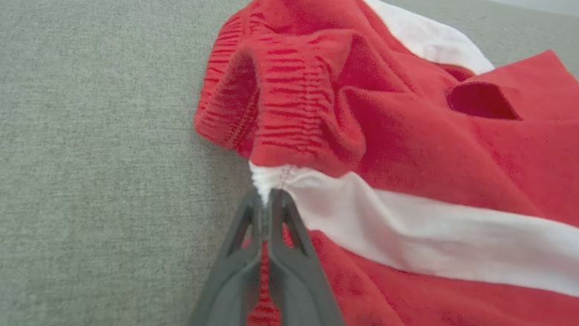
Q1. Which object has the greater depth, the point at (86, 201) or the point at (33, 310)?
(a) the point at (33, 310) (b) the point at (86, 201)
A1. b

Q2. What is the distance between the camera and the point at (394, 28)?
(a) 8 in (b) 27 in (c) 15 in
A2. a

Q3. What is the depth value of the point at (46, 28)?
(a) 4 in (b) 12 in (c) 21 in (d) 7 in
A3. d

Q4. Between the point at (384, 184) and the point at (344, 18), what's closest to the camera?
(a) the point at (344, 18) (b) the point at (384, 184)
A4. b

